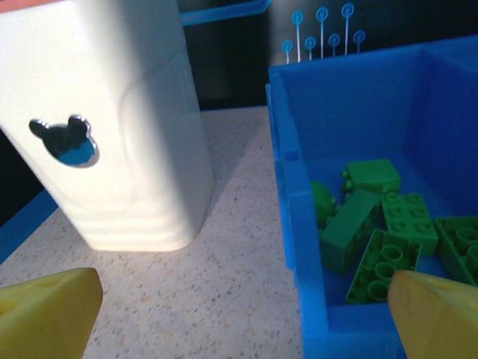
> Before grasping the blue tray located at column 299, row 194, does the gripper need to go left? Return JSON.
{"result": false}
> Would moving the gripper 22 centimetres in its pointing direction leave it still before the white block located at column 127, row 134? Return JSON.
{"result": false}
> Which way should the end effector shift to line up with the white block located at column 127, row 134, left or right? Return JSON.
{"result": "left"}
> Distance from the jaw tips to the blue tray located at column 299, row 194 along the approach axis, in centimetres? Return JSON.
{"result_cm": 4.4}
